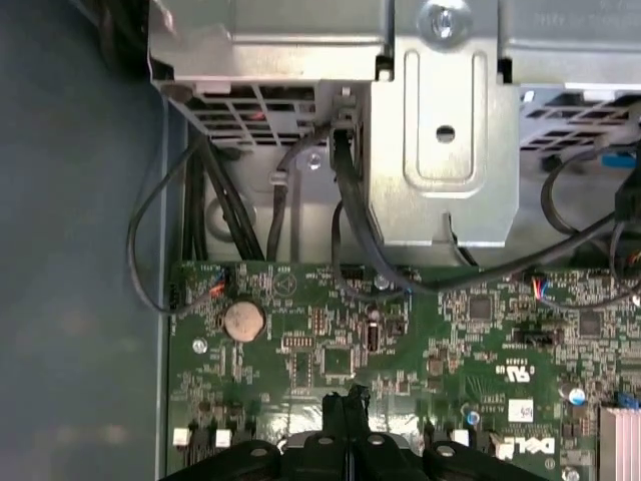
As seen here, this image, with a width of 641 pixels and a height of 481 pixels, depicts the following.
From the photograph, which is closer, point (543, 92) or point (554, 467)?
point (543, 92)

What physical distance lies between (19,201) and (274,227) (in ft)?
0.424

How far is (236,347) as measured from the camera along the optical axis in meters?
0.209

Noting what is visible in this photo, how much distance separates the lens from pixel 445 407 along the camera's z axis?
20.7 cm

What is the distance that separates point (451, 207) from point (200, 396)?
16.1 cm

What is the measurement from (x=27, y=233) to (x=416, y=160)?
0.115 meters

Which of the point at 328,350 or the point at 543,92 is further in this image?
the point at 328,350

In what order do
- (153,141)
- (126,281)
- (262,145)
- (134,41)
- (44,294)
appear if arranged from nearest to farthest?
1. (44,294)
2. (134,41)
3. (126,281)
4. (153,141)
5. (262,145)

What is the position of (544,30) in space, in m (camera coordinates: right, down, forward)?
(0.073, -0.070, 0.128)

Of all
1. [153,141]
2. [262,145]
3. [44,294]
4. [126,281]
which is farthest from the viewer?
[262,145]

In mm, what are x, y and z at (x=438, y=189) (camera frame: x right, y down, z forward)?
(38, -18, 126)

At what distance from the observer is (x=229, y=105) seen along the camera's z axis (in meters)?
0.156

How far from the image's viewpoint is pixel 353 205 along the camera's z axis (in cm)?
13.6

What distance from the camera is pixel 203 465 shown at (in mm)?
91

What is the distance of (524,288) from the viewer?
0.682 ft

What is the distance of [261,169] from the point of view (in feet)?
0.746

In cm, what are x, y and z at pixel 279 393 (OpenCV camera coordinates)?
(-2.1, 7.7, 20.8)

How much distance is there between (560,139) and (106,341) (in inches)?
8.71

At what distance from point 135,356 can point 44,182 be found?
3.63 inches

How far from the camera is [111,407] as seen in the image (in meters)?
0.157

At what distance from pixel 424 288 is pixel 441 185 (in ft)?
0.220

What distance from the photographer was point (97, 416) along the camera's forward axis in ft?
0.481

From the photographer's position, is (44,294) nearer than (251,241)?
Yes
